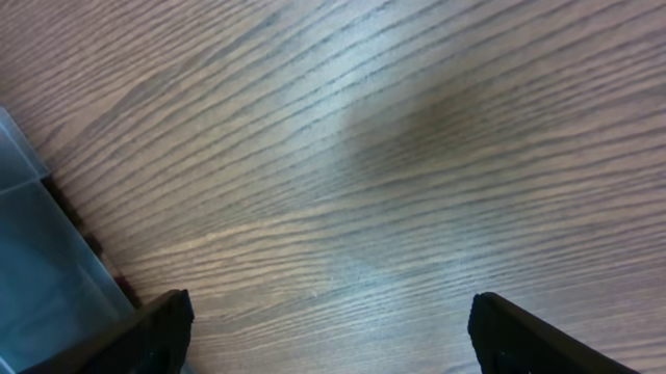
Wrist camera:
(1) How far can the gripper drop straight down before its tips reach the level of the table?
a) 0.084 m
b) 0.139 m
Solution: b
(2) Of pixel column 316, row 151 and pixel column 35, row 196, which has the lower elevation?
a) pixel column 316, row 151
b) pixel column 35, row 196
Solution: a
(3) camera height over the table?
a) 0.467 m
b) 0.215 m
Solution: b
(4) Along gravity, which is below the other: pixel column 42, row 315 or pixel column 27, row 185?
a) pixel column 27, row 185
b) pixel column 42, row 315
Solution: a
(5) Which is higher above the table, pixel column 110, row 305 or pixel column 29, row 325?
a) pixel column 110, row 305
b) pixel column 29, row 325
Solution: b
